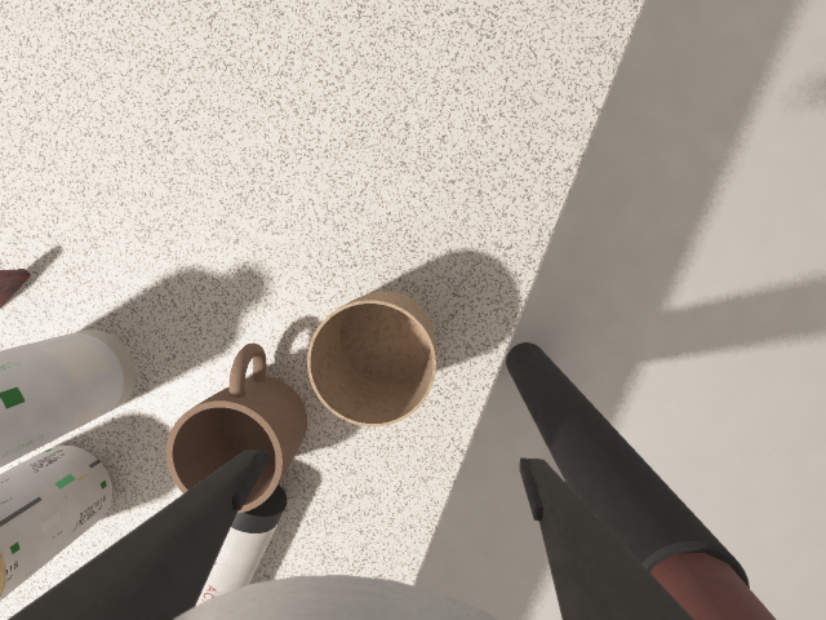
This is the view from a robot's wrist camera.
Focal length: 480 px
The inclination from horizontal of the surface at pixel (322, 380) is 90 deg.
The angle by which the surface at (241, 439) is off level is 0 deg.
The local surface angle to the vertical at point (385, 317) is 90 deg.
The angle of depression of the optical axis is 81 deg.
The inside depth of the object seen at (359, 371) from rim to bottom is 7.9 centimeters.
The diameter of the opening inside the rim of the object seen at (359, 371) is 7.5 centimeters.
